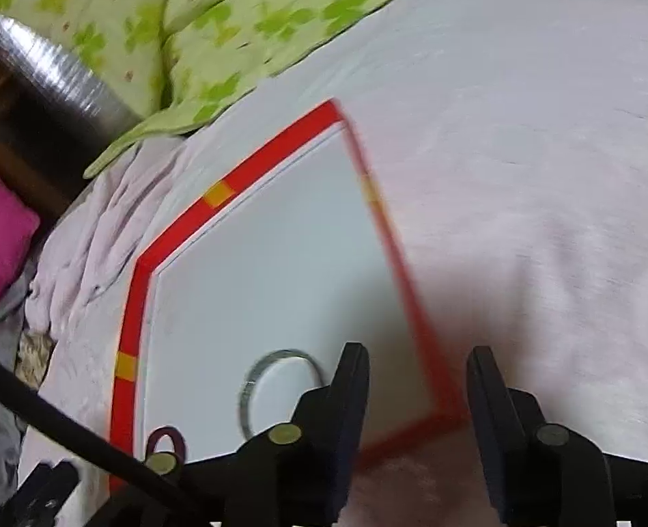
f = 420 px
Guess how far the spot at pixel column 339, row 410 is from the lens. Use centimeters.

The spot at pixel column 339, row 410 sits about 9.2 cm away.

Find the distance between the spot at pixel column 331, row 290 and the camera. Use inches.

It's roughly 9.9 in from the lens.

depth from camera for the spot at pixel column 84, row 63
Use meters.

About 0.790 m from the camera.

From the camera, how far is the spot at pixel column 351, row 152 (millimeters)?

Looks like 314 mm.

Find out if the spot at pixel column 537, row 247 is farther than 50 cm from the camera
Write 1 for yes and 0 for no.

0

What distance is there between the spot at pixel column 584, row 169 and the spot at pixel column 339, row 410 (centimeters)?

Around 18.8 cm, point to point.

